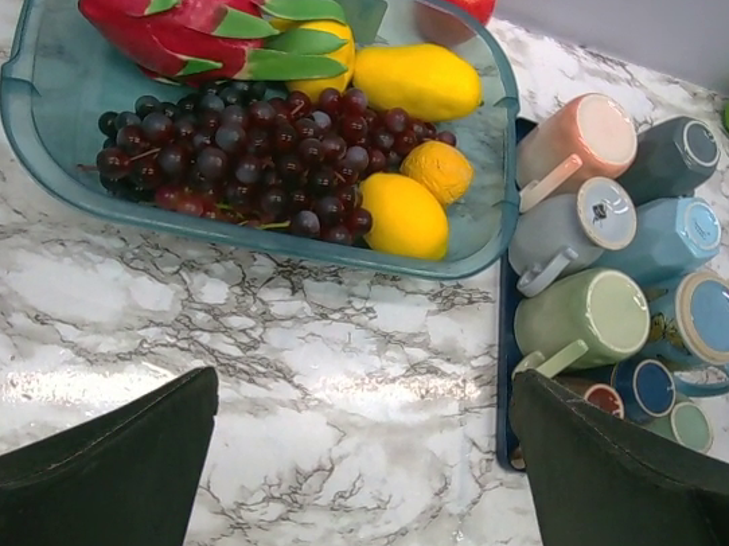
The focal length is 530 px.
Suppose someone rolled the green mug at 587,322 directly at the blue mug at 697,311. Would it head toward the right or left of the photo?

Right.

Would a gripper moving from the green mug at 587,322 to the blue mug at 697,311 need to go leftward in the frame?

No.

